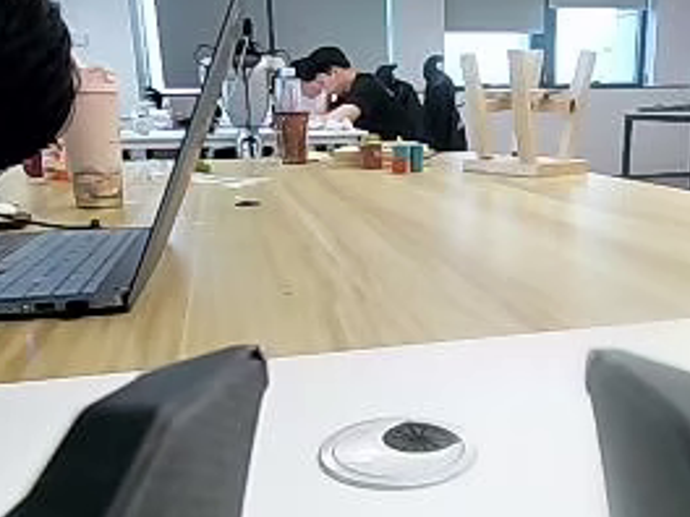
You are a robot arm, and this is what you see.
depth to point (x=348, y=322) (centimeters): 49
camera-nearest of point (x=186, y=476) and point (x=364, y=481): point (x=186, y=476)
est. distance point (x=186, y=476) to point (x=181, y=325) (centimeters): 43
